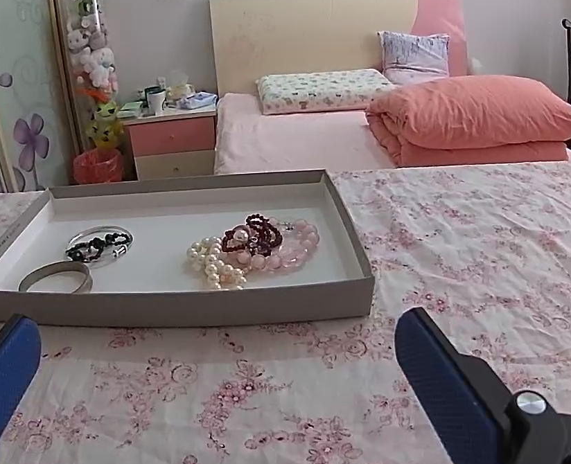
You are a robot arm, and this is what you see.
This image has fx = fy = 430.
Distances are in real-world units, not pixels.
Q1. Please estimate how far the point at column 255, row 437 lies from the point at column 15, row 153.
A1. 1852 millimetres.

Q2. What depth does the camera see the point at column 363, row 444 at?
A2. 213 millimetres.

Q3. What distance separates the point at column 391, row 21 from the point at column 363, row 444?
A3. 2380 millimetres.

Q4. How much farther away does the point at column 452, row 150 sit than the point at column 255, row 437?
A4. 1024 millimetres.

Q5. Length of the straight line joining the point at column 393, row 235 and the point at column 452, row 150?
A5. 969 millimetres.

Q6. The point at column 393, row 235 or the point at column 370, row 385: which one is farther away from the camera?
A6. The point at column 393, row 235.

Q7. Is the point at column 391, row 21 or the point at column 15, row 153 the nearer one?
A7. The point at column 15, row 153.

